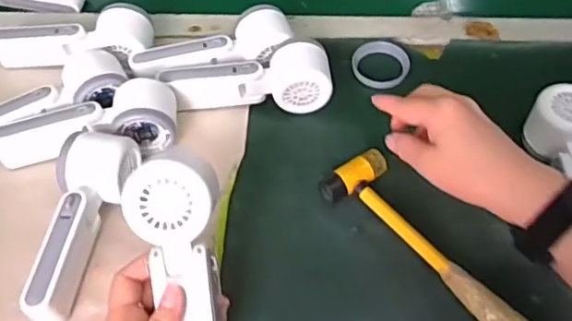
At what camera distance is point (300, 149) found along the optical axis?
56.3 centimetres

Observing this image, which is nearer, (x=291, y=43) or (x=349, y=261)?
(x=349, y=261)

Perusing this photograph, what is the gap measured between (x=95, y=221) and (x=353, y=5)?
0.686 metres

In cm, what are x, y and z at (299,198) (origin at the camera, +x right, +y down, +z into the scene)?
(1.2, 3.5, 52.6)

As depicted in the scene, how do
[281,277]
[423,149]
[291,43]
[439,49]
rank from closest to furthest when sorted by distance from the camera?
[423,149] < [281,277] < [291,43] < [439,49]

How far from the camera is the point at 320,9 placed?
102.4cm

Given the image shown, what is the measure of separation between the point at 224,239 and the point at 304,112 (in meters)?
0.156

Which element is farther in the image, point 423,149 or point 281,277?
point 281,277

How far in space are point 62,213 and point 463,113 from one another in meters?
0.312

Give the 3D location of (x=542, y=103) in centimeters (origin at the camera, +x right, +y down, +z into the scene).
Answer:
(22.9, -5.1, 51.7)

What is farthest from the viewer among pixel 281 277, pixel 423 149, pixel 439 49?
pixel 439 49

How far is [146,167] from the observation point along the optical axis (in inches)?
14.44

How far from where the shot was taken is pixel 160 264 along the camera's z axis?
39.5 cm

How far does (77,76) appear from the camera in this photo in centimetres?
56.3

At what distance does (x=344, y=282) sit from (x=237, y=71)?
22.7 cm

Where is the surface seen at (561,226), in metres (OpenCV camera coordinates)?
(0.174, 0.042, 0.365)

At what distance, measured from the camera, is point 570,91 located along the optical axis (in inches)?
20.35

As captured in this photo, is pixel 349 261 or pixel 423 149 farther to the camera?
pixel 349 261

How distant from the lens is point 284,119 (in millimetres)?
581

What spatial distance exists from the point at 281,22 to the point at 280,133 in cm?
11.4

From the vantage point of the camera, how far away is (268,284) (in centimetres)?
47.1

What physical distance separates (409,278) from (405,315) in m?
0.031

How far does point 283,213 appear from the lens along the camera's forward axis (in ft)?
1.692
